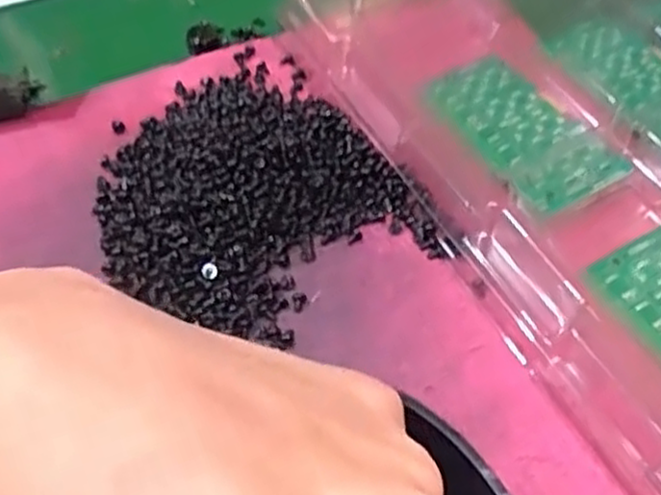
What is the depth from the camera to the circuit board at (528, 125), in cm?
32.2
